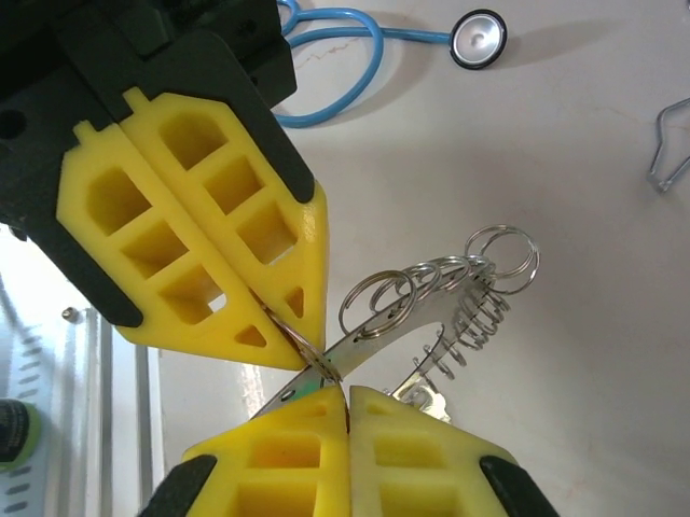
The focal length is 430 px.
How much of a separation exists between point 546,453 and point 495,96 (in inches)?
10.19

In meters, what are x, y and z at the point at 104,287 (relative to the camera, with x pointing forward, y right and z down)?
(0.081, -0.046, 0.006)

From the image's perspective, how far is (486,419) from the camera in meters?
0.244

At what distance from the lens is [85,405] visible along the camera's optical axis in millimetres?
303

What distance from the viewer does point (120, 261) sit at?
81 millimetres

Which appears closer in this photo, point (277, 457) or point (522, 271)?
point (277, 457)

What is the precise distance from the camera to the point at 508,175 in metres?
0.305

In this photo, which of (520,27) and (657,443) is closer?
(657,443)

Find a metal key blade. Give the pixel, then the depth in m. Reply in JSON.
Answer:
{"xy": [428, 401], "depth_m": 0.254}

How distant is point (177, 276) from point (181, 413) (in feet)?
0.783

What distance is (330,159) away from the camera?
0.344m

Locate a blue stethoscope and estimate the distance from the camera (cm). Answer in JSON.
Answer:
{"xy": [474, 38], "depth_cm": 34.4}

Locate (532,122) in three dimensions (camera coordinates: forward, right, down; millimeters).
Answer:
(318, 143, -103)

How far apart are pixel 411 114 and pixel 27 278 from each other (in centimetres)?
35.7

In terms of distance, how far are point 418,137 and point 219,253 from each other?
0.281 metres

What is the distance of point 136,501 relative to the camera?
0.269m

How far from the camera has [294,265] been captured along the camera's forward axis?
8.9 centimetres

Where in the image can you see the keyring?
(431, 312)

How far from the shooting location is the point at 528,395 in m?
0.245

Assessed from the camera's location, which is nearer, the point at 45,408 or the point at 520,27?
the point at 45,408
